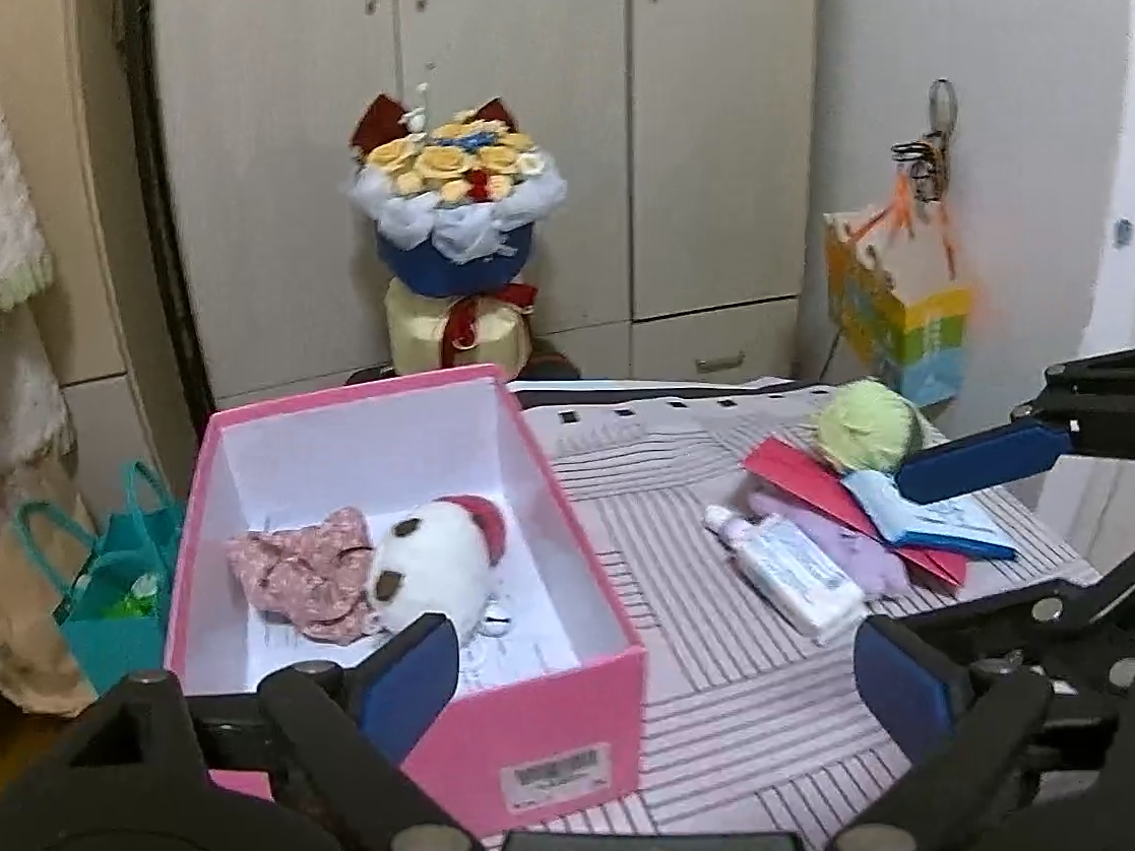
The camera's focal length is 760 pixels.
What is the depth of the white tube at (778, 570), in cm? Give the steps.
Physical span ≈ 4.7 cm
Edges: (759, 591), (809, 539)
Span in pixels = √((809 - 759)² + (591 - 539)²) = 72 px
Depth = focal length · physical span / span in pixels = 760 · 4.7 / 72 = 49.6 cm
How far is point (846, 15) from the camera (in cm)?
113.2
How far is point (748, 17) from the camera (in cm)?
110.7
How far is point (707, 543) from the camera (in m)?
0.541
